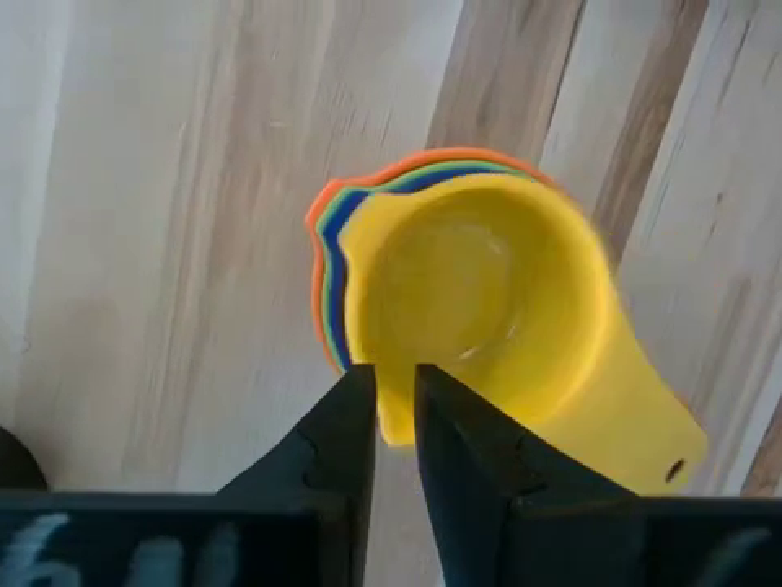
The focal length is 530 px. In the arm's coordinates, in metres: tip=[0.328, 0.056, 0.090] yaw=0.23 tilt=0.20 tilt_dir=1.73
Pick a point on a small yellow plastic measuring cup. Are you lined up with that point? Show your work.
Small yellow plastic measuring cup: at (481, 292)
Where the gripper would land: (384, 338)
Offset right in the image ≈ 0.033 m
Offset up in the image ≈ 0.011 m
Image right, in the arm's axes = (cos(yaw), sin(yaw)) = (cos(0.23), sin(0.23)) = (0.974, 0.228)
Image up, in the arm's axes = (-sin(yaw), cos(yaw)) = (-0.228, 0.974)
Move = offset right · image right + offset up · image up = 0.033 · (0.974, 0.228) + 0.011 · (-0.228, 0.974) = (0.030, 0.018) m
Goal = tip + move = (0.328, 0.056) + (0.030, 0.018) = (0.358, 0.074) m
Distance to move = √(0.030² + 0.018²) = 0.035 m
Lined up (within 0.02 m)? 0.035 ≥ 0.02, so no
